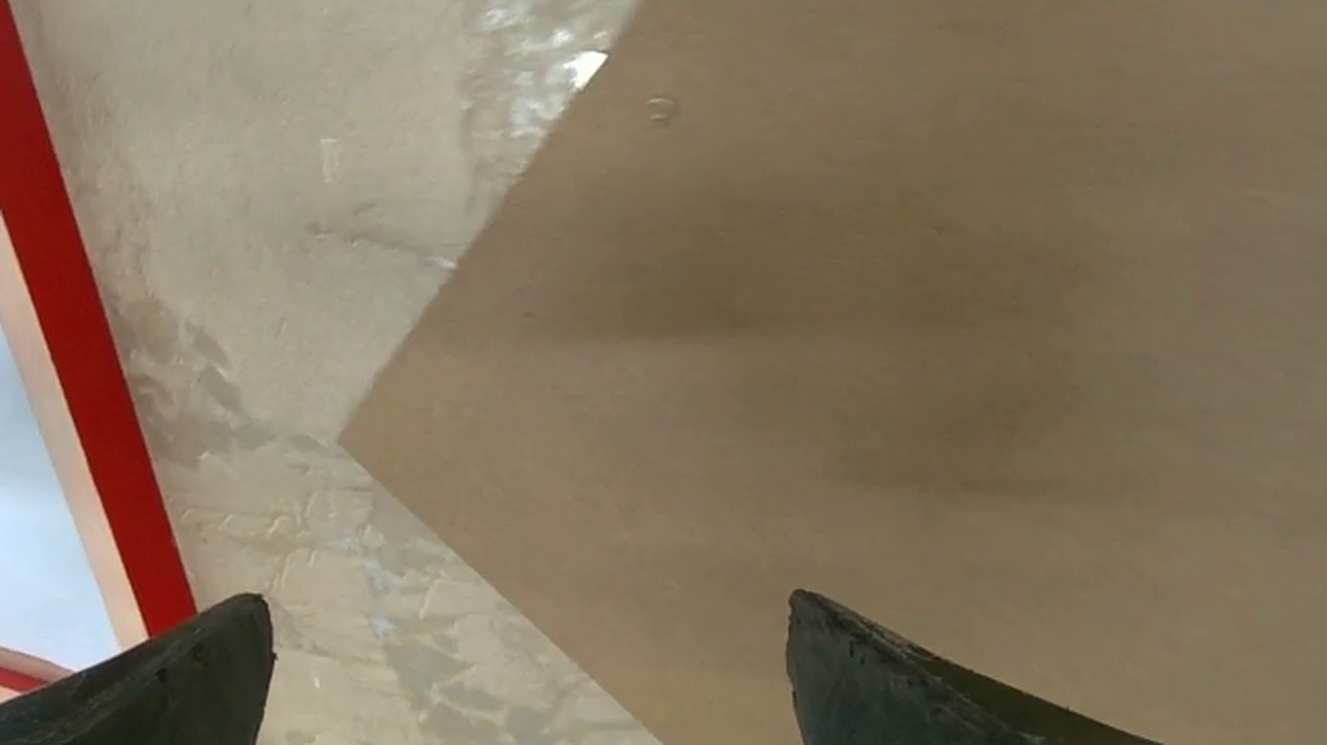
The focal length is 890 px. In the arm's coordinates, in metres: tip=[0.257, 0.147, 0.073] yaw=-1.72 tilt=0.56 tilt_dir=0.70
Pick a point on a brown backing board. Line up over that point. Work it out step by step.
Brown backing board: at (902, 336)
Where the gripper would land: (642, 474)
Offset right in the picture ≈ 0.048 m
Offset up in the picture ≈ 0.039 m
Picture right, in the arm's axes = (cos(yaw), sin(yaw)) = (cos(-1.72), sin(-1.72)) = (-0.149, -0.989)
Picture up, in the arm's axes = (-sin(yaw), cos(yaw)) = (0.989, -0.149)
Move = offset right * picture right + offset up * picture up = 0.048 * (-0.149, -0.989) + 0.039 * (0.989, -0.149) = (0.031, -0.053) m
Target = tip + move = (0.257, 0.147) + (0.031, -0.053) = (0.288, 0.094) m
Length of the move = sqrt(0.031^2 + (-0.053)^2) = 0.061 m
Lined up before moving (within 0.02 m)? 0.061 >= 0.02, so no
